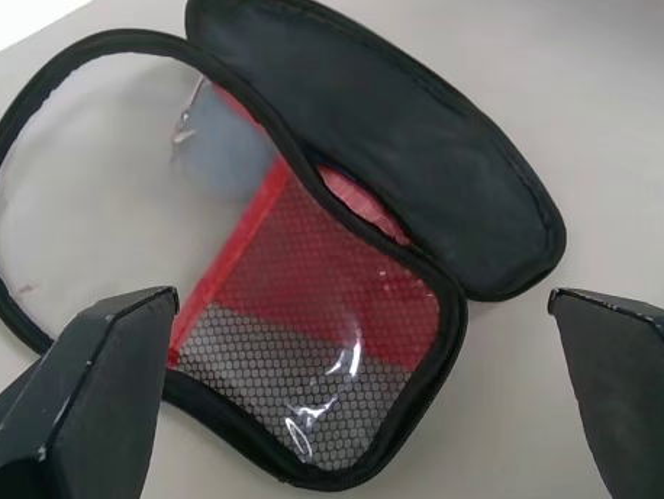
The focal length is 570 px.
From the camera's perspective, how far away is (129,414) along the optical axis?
77 mm

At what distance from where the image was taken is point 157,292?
0.317ft

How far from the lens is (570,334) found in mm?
100

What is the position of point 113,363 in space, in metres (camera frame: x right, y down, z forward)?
(-0.028, 0.015, 0.072)

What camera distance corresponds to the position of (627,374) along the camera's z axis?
82mm

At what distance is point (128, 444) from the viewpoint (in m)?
0.076

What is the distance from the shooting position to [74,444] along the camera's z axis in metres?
0.062

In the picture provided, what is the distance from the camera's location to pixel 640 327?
0.079m

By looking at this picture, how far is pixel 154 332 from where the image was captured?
92mm

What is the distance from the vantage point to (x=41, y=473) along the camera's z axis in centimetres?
5.7

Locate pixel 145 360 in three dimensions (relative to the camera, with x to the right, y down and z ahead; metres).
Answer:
(-0.028, 0.017, 0.086)

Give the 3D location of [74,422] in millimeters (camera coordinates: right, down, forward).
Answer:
(-28, 19, 62)
